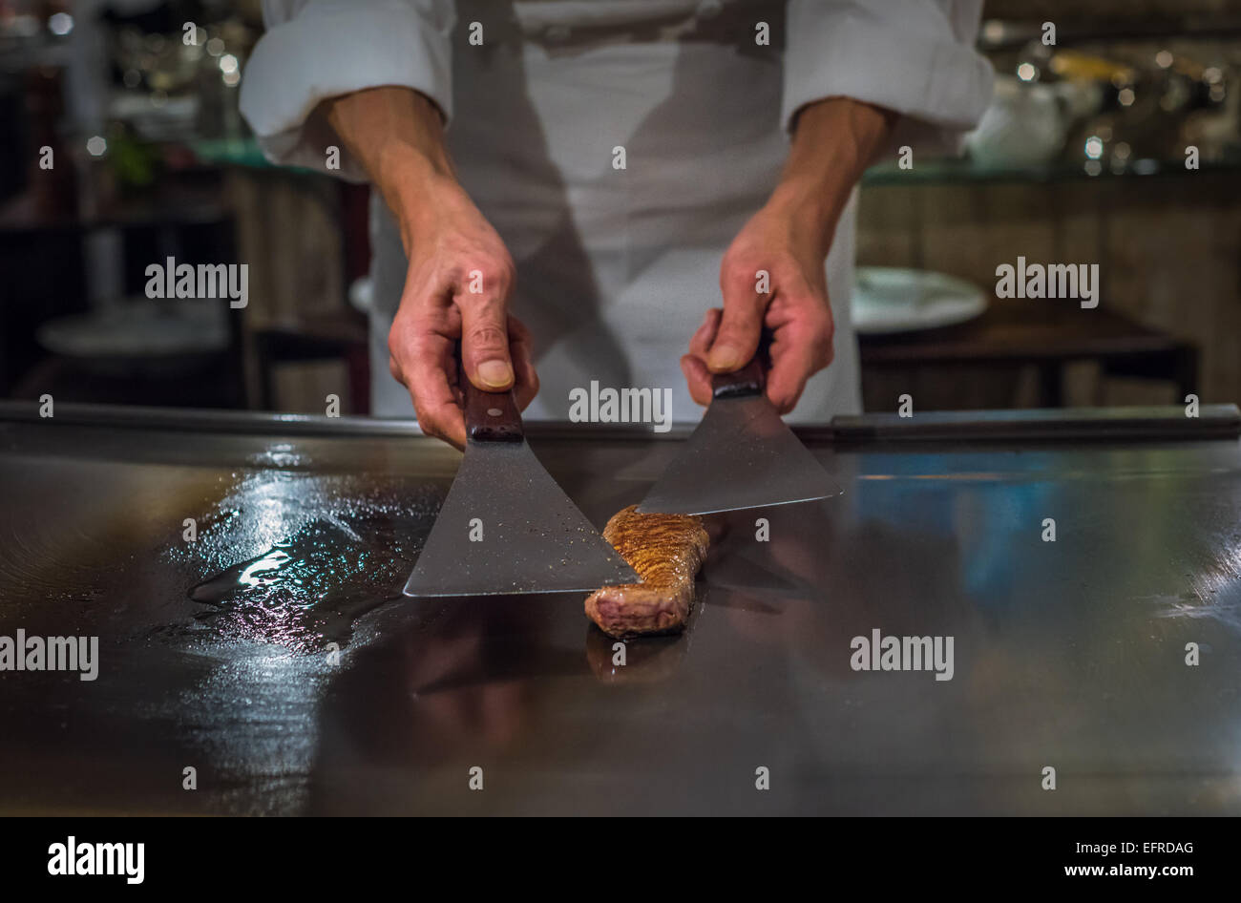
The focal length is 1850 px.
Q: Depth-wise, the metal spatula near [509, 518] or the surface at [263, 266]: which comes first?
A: metal spatula near [509, 518]
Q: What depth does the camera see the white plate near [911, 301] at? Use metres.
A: 2.10
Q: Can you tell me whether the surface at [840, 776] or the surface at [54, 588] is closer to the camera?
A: surface at [840, 776]
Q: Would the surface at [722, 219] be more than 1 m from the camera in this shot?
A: yes
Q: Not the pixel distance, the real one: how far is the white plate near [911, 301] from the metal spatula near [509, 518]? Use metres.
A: 1.17
